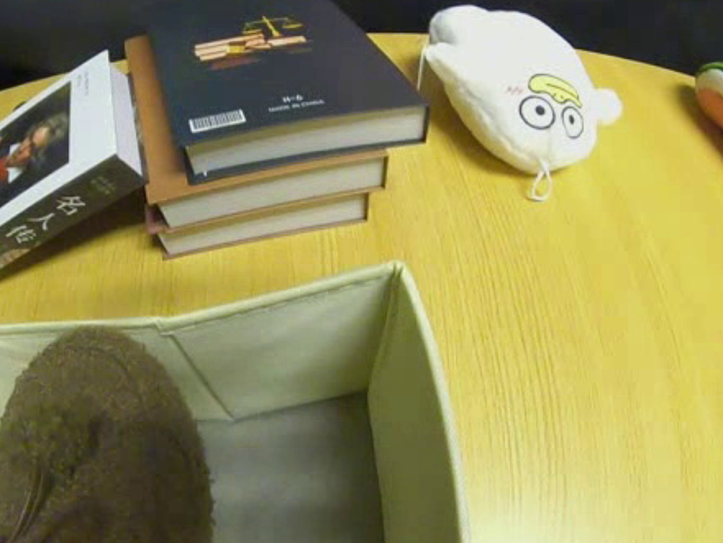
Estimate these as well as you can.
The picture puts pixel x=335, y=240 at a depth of 0.431 meters.
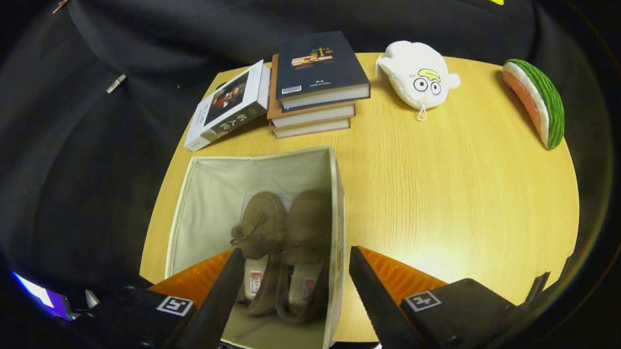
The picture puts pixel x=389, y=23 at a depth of 0.485 meters.
